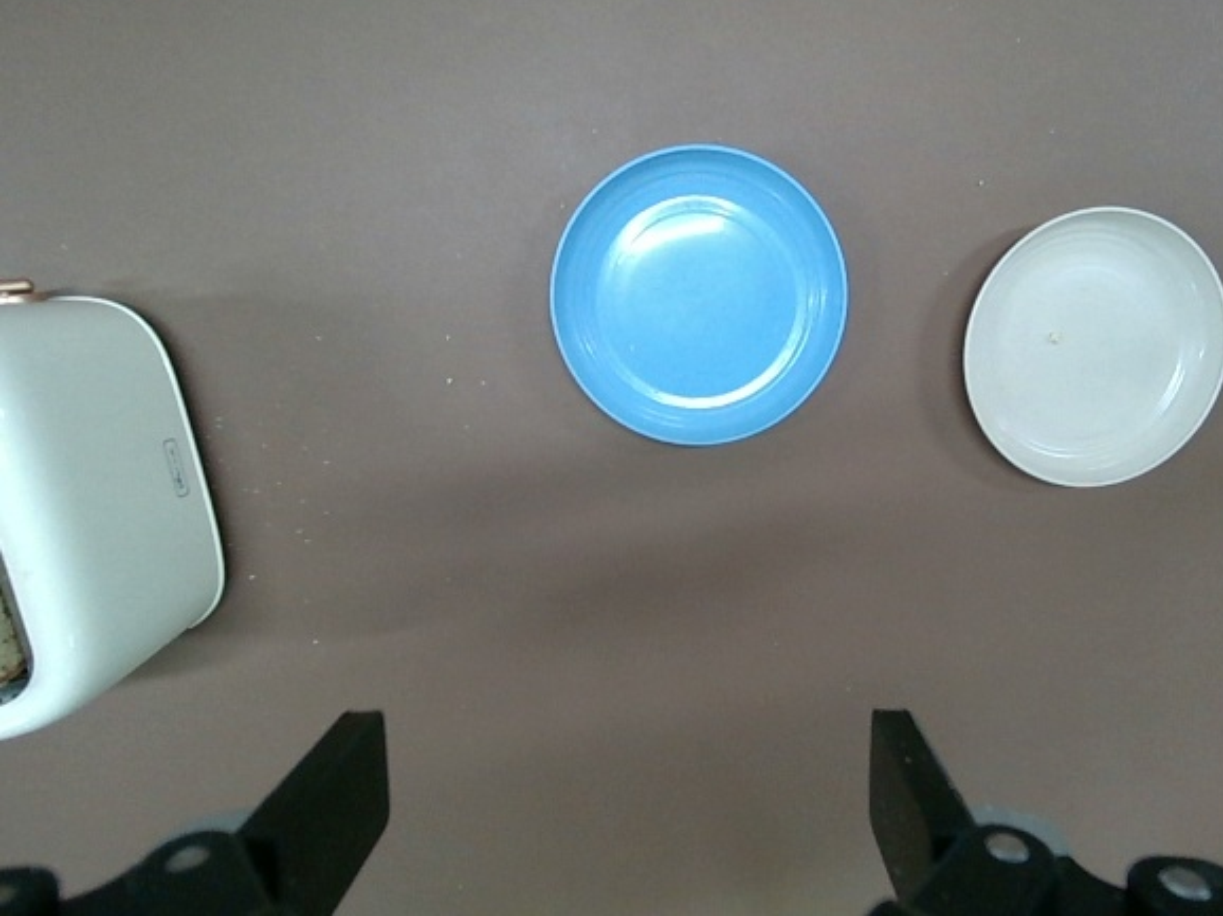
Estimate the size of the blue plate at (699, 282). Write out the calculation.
Physical span ≈ 19.7 cm
Opposite edges: (699, 147), (699, 443)
Span in the image = 443 − 147 = 296 px
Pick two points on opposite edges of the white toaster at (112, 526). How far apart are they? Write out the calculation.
Physical span ≈ 23.0 cm
Opposite edges: (112, 303), (112, 684)
Span in the image = 684 − 303 = 381 px
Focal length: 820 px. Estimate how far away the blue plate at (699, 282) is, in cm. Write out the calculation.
Distance = focal length × physical span / span in the image = 820 × 19.7 / 296 = 54.6 cm
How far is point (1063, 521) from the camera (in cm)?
61.7
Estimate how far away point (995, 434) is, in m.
0.582
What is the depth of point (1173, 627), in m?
0.641
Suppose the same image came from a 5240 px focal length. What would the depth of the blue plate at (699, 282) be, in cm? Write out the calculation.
Distance = focal length × physical span / span in the image = 5240 × 19.7 / 296 = 348.7 cm
